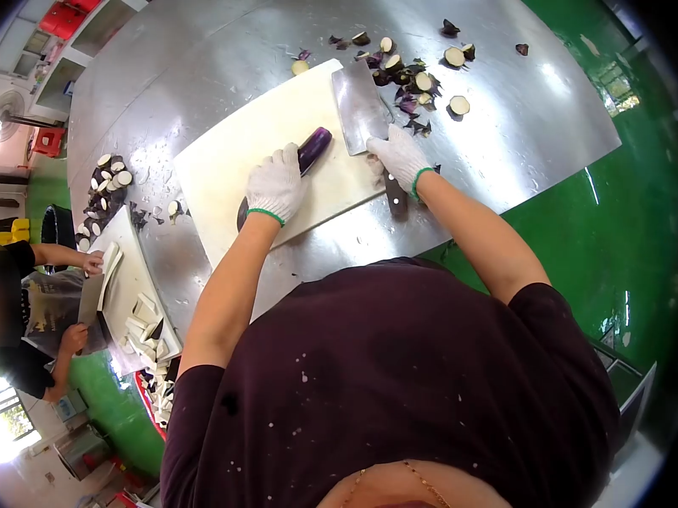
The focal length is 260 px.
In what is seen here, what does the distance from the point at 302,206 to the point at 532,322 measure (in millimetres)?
402

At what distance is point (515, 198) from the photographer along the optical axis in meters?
0.430

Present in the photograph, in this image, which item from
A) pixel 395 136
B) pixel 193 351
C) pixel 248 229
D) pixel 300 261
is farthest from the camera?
pixel 300 261

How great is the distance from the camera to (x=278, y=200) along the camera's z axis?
37.5 cm

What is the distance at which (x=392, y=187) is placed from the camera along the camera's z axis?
0.408 meters

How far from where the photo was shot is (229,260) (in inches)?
12.84

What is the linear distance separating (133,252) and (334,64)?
0.681 meters

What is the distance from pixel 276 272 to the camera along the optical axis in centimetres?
49.2

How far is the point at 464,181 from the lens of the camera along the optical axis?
44.2cm

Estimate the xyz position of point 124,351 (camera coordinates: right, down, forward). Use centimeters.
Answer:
(-64.2, 29.0, 54.0)

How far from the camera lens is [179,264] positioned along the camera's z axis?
52.3cm

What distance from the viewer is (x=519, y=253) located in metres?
0.260

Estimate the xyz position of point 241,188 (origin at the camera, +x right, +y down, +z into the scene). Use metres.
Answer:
(-0.188, -0.130, 0.470)

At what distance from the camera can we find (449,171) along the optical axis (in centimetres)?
44.3

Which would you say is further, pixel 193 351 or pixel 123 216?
pixel 123 216

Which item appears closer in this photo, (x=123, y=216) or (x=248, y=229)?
(x=248, y=229)

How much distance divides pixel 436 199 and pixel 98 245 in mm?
913

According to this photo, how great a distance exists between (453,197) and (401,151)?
0.103 metres

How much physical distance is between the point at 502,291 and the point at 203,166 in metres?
0.583

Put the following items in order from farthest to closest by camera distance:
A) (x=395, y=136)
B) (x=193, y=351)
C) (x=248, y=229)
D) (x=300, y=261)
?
1. (x=300, y=261)
2. (x=395, y=136)
3. (x=248, y=229)
4. (x=193, y=351)

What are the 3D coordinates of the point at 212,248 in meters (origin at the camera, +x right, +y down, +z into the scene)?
(-0.258, -0.013, 0.488)

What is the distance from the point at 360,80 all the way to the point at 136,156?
63.4 cm
